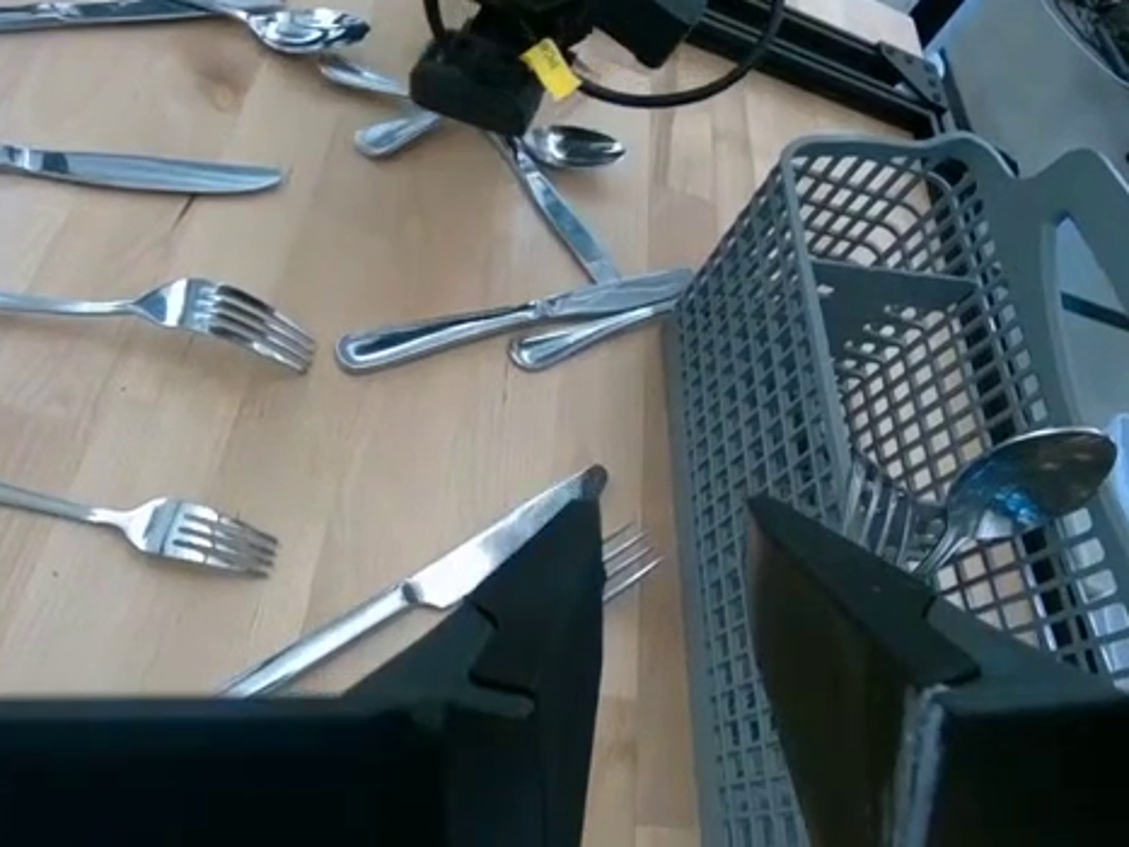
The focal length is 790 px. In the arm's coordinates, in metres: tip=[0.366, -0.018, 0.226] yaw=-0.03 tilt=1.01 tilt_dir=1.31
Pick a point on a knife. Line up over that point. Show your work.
Knife: pixel (446, 579)
Spot straight below the gripper: (399, 796)
Error right in the image ~ 0.007 m
Error up in the image ~ 0.082 m
Image right, in the arm's axes = (cos(yaw), sin(yaw)) = (cos(-0.03), sin(-0.03)) = (1.000, -0.030)
Image up, in the arm's axes = (-sin(yaw), cos(yaw)) = (0.030, 1.000)
Move = error right * image right + error up * image up = 0.007 * (1.000, -0.030) + 0.082 * (0.030, 1.000) = (0.009, 0.082) m
Goal = tip + move = (0.366, -0.018) + (0.009, 0.082) = (0.375, 0.064) m
Distance to move = sqrt(0.009**2 + 0.082**2) = 0.082 m
Lined up before moving (within 0.02 m)? 0.082 >= 0.02, so no
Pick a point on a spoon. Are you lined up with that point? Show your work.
Spoon: pixel (1028, 470)
Spot straight below the gripper: (399, 796)
Error right in the image ~ 0.170 m
Error up in the image ~ 0.087 m
Image right, in the arm's axes = (cos(yaw), sin(yaw)) = (cos(-0.03), sin(-0.03)) = (1.000, -0.030)
Image up, in the arm's axes = (-sin(yaw), cos(yaw)) = (0.030, 1.000)
Move = error right * image right + error up * image up = 0.170 * (1.000, -0.030) + 0.087 * (0.030, 1.000) = (0.173, 0.082) m
Goal = tip + move = (0.366, -0.018) + (0.173, 0.082) = (0.539, 0.064) m
Distance to move = sqrt(0.173**2 + 0.082**2) = 0.191 m
Lined up (within 0.02 m)? 0.191 >= 0.02, so no
